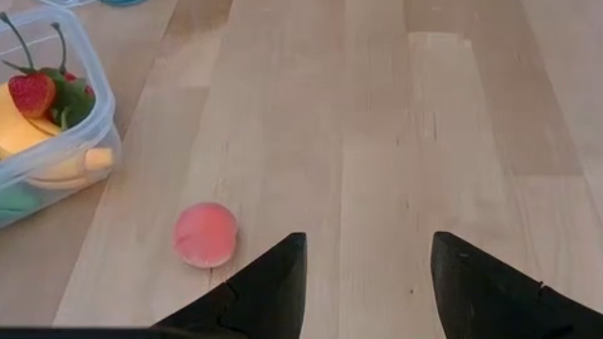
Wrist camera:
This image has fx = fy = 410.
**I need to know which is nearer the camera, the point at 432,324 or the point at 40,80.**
The point at 432,324.

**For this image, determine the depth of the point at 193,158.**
257 mm.

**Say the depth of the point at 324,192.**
234 mm.

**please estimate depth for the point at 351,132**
257 mm.

